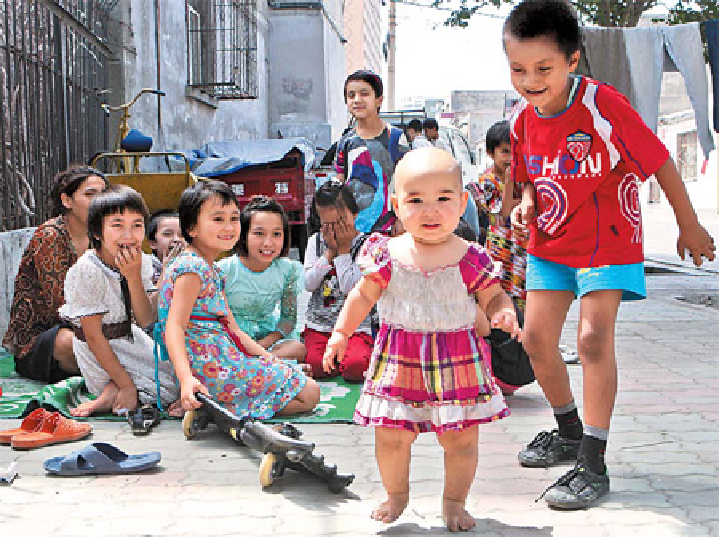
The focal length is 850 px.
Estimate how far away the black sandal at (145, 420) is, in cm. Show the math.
Edge pixels: (127, 420), (160, 420)
Real span ≈ 14.9 cm
Span in the image = 160 - 127 = 33 px
Depth = focal length * real span / span in the image = 850 * 14.9 / 33 = 383.8 cm
